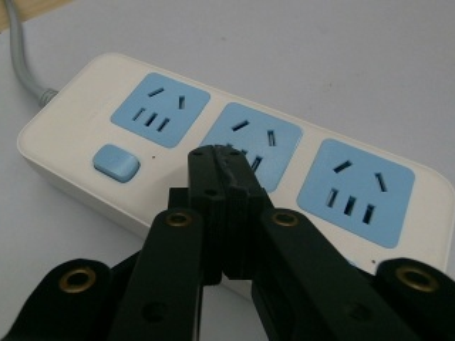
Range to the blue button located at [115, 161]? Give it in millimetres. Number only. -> 121
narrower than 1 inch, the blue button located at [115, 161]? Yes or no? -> Yes.
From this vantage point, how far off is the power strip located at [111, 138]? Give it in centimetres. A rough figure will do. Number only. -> 13
